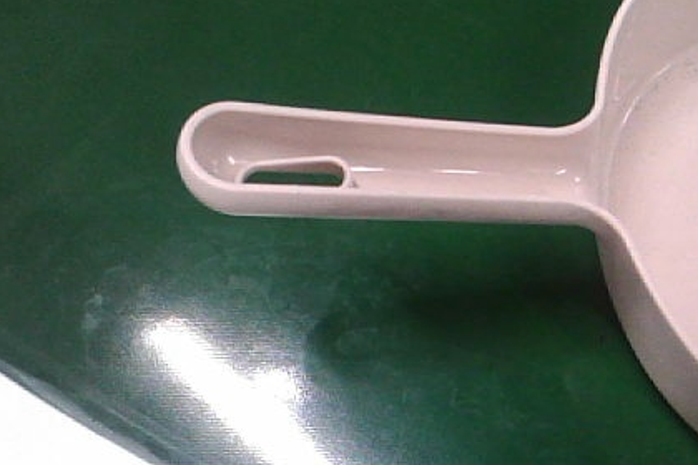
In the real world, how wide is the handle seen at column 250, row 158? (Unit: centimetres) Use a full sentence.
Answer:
A gripper closing on the handle seen at column 250, row 158 needs an opening of about 2.8 cm.
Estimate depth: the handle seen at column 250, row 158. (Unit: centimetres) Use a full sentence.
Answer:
The image puts the handle seen at column 250, row 158 at a depth of 23.7 cm.
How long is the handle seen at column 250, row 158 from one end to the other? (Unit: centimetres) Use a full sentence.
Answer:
Tip to tip, the handle seen at column 250, row 158 measures about 11.9 cm.
